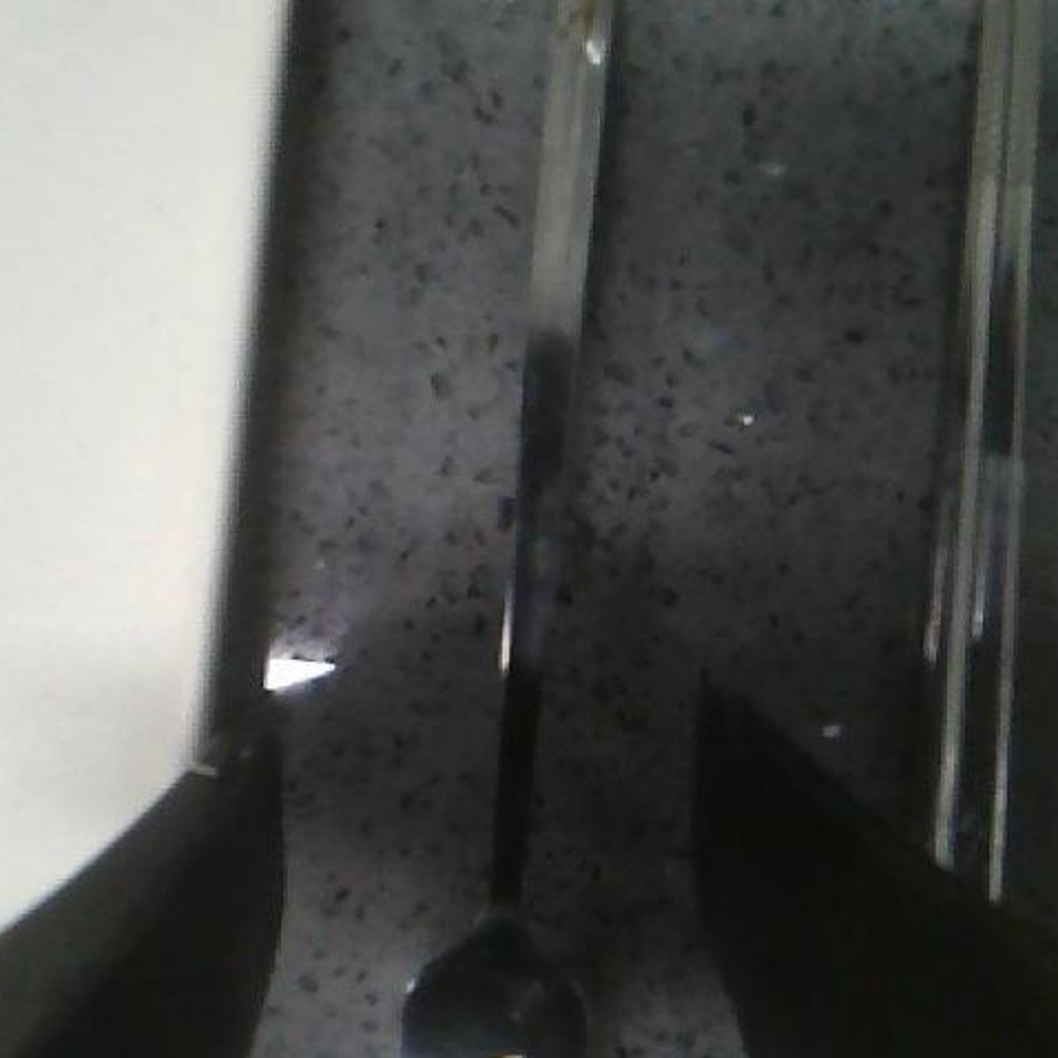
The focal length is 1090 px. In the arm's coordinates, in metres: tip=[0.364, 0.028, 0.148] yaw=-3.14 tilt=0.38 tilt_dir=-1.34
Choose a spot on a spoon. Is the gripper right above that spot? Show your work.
Spoon: pixel (488, 1001)
Where the gripper would land: (520, 740)
Offset right in the image ≈ -0.005 m
Offset up in the image ≈ -0.032 m
Image right, in the arm's axes = (cos(yaw), sin(yaw)) = (cos(-3.14), sin(-3.14)) = (-1.000, -0.002)
Image up, in the arm's axes = (-sin(yaw), cos(yaw)) = (0.002, -1.000)
Move = offset right × image right + offset up × image up = -0.005 × (-1.000, -0.002) + (-0.032) × (0.002, -1.000) = (0.005, 0.032) m
New position = tip + move = (0.364, 0.028) + (0.005, 0.032) = (0.369, 0.060) m
Distance to move = √(0.005² + 0.032²) = 0.032 m
Lined up (within 0.02 m)? 0.032 ≥ 0.02, so no
